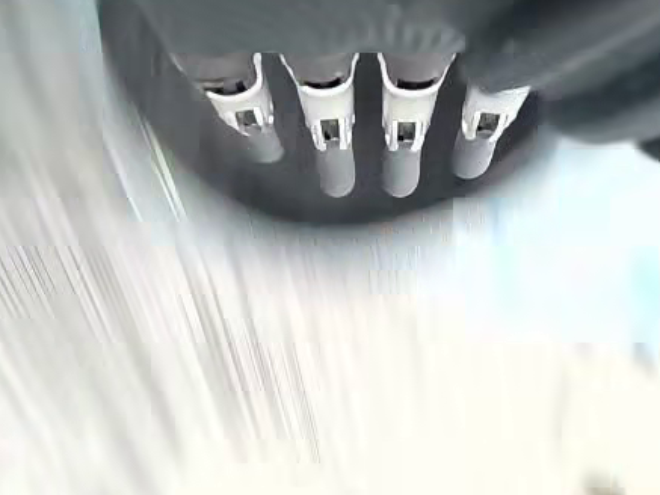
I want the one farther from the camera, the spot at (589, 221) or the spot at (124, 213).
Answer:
spot at (124, 213)
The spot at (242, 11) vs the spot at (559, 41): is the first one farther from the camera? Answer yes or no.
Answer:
yes
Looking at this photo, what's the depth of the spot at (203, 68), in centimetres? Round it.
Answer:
11
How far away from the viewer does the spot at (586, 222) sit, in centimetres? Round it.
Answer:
28
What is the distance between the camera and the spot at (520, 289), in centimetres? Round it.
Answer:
33
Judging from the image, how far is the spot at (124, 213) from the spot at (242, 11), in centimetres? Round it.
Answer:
58
